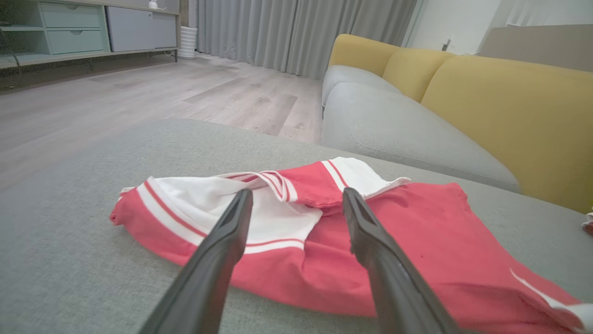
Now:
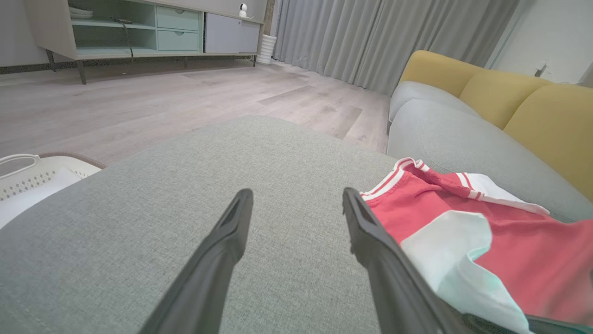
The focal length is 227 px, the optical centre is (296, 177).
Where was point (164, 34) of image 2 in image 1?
[57, 35]
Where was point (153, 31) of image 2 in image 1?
[41, 33]
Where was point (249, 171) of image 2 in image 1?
hidden
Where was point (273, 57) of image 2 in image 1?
[197, 50]
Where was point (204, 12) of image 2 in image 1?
[103, 5]
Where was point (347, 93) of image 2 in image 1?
[280, 81]
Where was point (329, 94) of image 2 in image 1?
[262, 84]
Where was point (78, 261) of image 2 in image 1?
out of view
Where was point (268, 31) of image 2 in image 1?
[187, 22]
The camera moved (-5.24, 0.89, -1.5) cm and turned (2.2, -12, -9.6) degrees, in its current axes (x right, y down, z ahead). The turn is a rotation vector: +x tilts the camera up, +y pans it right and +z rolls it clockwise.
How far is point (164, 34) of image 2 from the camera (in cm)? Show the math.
In image 1: (57, 35)
Lens distortion: too large to triangulate
Depth: about 160.7 cm
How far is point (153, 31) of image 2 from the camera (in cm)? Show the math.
In image 1: (41, 33)
Lens distortion: too large to triangulate
Depth: about 153.5 cm
